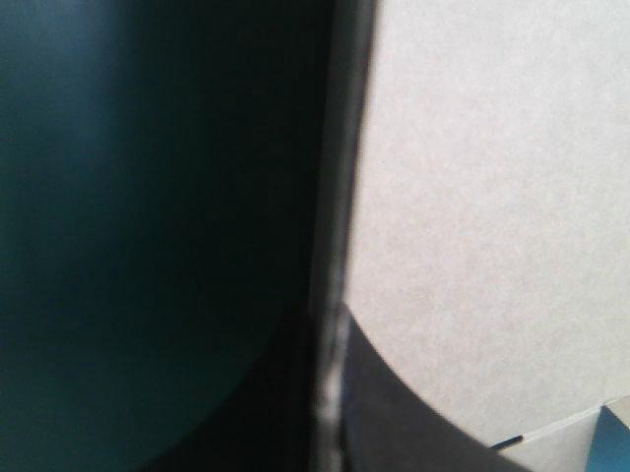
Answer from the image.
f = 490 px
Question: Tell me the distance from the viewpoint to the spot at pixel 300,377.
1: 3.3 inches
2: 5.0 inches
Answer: 1: 3.3 inches

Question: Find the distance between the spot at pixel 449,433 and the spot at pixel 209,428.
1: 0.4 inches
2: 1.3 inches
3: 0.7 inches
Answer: 2: 1.3 inches

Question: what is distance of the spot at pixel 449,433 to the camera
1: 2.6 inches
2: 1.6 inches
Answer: 1: 2.6 inches

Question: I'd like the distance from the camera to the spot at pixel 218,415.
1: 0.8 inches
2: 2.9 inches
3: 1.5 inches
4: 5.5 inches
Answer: 2: 2.9 inches

